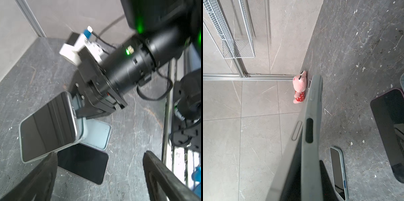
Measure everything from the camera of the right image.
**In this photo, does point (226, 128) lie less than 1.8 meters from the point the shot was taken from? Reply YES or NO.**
YES.

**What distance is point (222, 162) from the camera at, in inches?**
Point (222, 162) sits 28.0 inches from the camera.

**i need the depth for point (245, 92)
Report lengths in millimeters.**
In this image, the depth of point (245, 92) is roughly 873 millimeters.

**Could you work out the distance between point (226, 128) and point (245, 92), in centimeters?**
A string stretched from point (226, 128) to point (245, 92) would measure 25.5 centimeters.

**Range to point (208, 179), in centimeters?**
Point (208, 179) is at a depth of 67.3 centimeters.

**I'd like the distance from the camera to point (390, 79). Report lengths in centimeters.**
The estimated depth of point (390, 79) from the camera is 19.8 centimeters.

